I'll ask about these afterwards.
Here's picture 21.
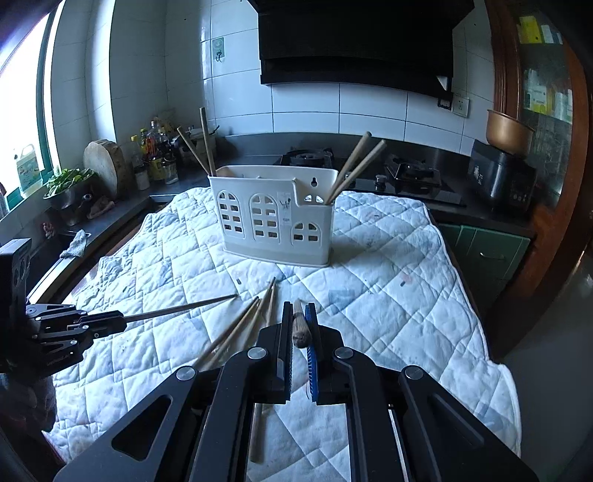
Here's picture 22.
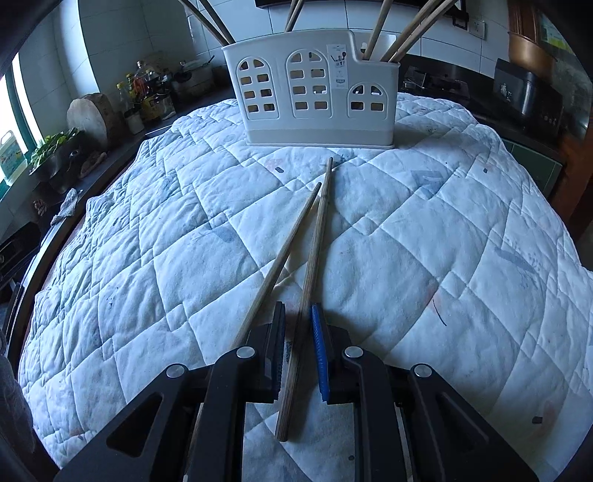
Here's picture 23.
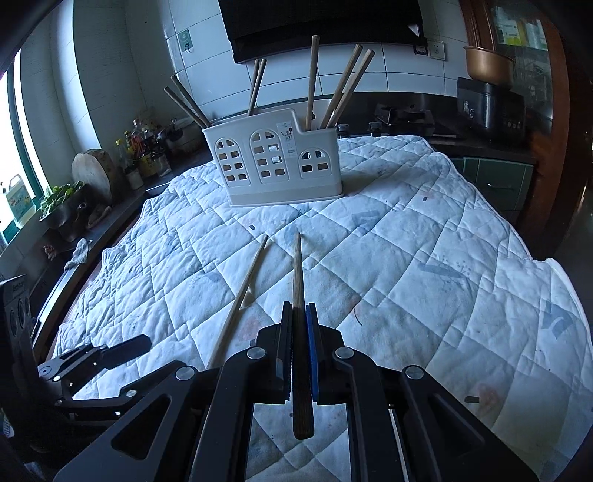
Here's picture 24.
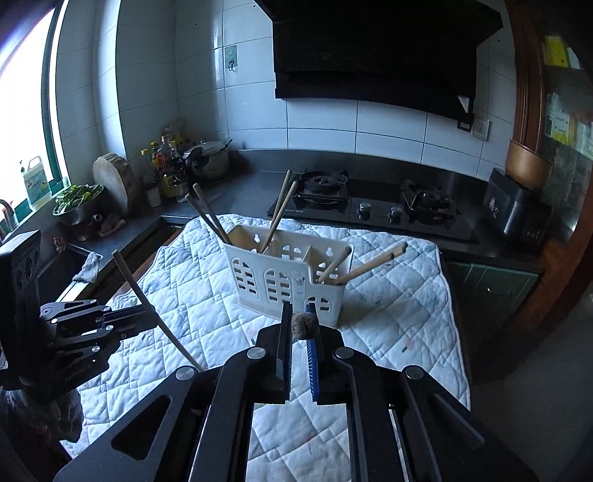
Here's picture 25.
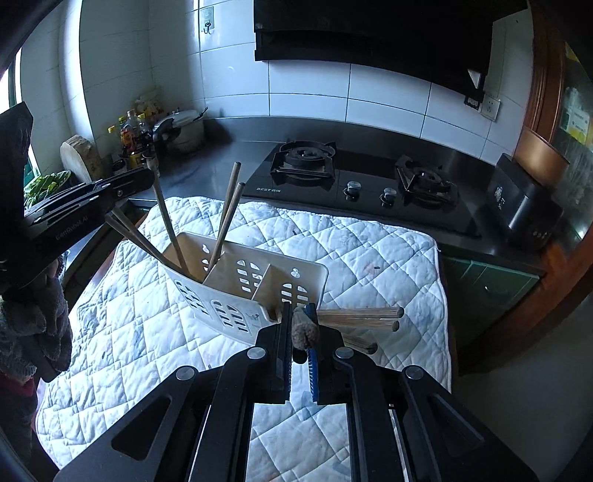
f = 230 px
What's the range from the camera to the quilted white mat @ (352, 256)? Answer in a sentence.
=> Measured from the camera, the quilted white mat @ (352, 256) is 439 mm away.
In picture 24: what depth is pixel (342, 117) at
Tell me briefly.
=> The range from the camera to pixel (342, 117) is 896 mm.
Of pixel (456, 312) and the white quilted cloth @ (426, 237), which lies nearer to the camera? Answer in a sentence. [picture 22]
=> When pixel (456, 312) and the white quilted cloth @ (426, 237) are compared by distance to the camera, the closer is pixel (456, 312).
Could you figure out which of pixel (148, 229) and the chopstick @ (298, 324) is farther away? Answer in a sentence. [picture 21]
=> Between the chopstick @ (298, 324) and pixel (148, 229), the one that lies farther from the camera is pixel (148, 229).
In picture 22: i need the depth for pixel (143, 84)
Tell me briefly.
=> Pixel (143, 84) has a depth from the camera of 548 mm.
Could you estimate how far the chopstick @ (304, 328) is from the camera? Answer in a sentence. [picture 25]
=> The chopstick @ (304, 328) has a depth from the camera of 98 mm.
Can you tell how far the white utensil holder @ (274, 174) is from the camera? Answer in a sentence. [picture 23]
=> From where the picture was taken, the white utensil holder @ (274, 174) is about 318 mm away.
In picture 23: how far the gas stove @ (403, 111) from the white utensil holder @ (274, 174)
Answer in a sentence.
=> The gas stove @ (403, 111) and the white utensil holder @ (274, 174) are 739 mm apart.
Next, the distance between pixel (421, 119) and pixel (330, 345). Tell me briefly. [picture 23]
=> Straight-line distance, pixel (421, 119) to pixel (330, 345): 921 mm.
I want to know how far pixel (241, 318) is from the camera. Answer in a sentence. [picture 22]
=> Seen from the camera, pixel (241, 318) lies at a depth of 132 mm.
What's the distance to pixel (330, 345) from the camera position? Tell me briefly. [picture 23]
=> The range from the camera to pixel (330, 345) is 90 mm.
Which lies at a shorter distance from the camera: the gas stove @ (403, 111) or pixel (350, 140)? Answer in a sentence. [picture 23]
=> Checking the gas stove @ (403, 111) against pixel (350, 140), the one with less depth is pixel (350, 140).
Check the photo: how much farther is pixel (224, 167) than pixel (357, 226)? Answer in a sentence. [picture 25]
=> Compared with pixel (357, 226), pixel (224, 167) is farther from the lens by 262 mm.
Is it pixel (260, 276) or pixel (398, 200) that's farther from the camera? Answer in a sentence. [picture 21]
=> Seen from the camera, of pixel (260, 276) and pixel (398, 200) the further one is pixel (398, 200).
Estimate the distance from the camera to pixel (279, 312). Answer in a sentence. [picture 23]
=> From where the picture was taken, pixel (279, 312) is about 204 mm away.
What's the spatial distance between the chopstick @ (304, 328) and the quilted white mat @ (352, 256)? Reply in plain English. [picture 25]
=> Straight-line distance, the chopstick @ (304, 328) to the quilted white mat @ (352, 256): 359 mm.
